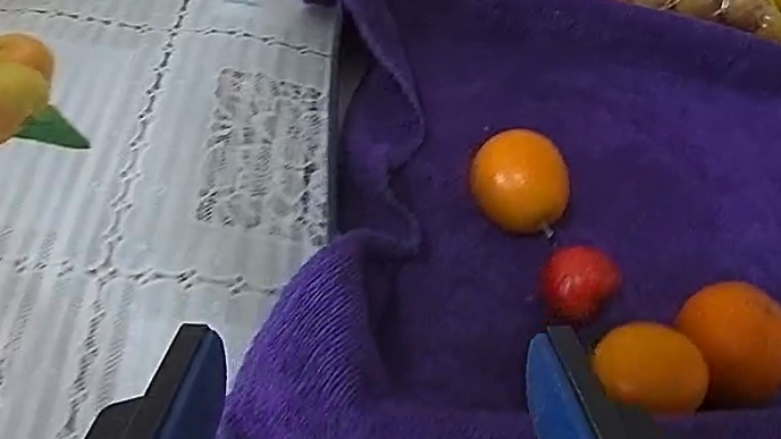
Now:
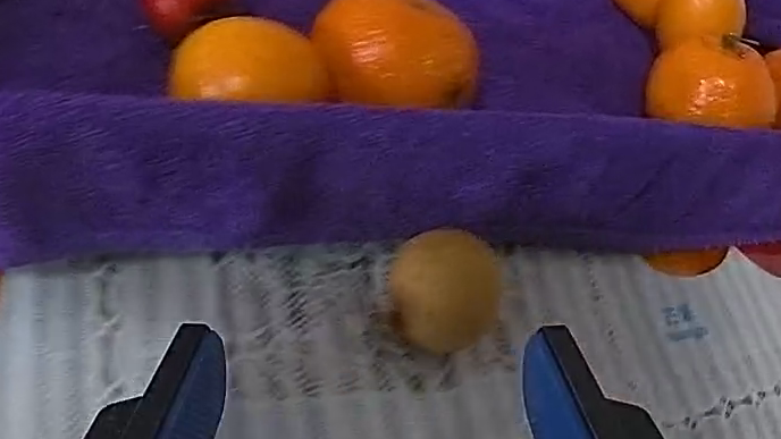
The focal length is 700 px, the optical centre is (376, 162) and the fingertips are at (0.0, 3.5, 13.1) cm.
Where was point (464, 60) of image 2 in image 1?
out of view
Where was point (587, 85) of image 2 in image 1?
out of view
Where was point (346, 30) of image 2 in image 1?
[713, 331]
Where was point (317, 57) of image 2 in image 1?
[704, 364]
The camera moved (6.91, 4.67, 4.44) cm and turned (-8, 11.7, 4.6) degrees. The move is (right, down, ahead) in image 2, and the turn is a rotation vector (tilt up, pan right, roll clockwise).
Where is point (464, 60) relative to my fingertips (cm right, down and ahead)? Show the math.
Same point in image 1: out of view, so can't triangulate
Depth by eye ≈ 16.6 cm
Right of the camera = (x - centre x) · depth / focal length = (464 - 376) · 16.6 / 700 = 2.1 cm
Down from the camera = (y - centre y) · depth / focal length = (60 - 162) · 16.6 / 700 = -2.4 cm
Offset = (right, down, depth) - fingertips = (2.1, -2.4, 16.6) - (0.0, 3.5, 13.1) = (2.1, -5.9, 3.5) cm
Between the fingers? no
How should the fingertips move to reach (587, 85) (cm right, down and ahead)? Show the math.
Same point in image 1: out of view, so can't triangulate
Depth by eye ≈ 22.1 cm
Right of the camera ≈ 6.9 cm
Down from the camera ≈ -2.5 cm
Offset = (right, down, depth) - fingertips = (6.9, -2.5, 22.1) - (0.0, 3.5, 13.1) = (6.9, -6.0, 9.0) cm
Between the fingers? no
